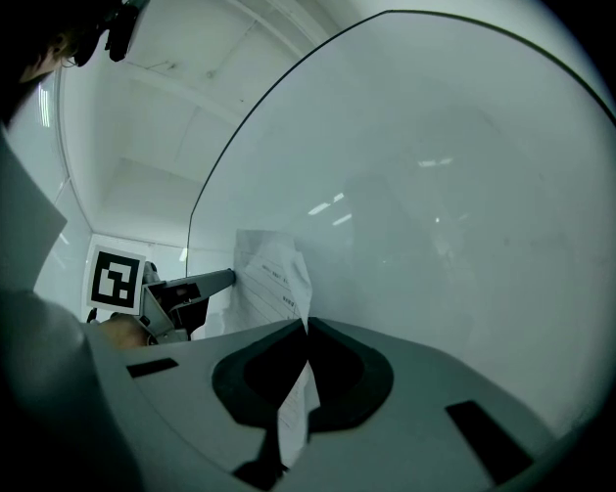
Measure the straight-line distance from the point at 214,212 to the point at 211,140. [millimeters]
2612 mm

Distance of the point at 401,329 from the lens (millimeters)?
79 mm

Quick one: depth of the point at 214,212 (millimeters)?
372 mm

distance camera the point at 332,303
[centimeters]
11.3 cm

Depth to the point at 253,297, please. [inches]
7.3 in

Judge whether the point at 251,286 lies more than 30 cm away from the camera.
no

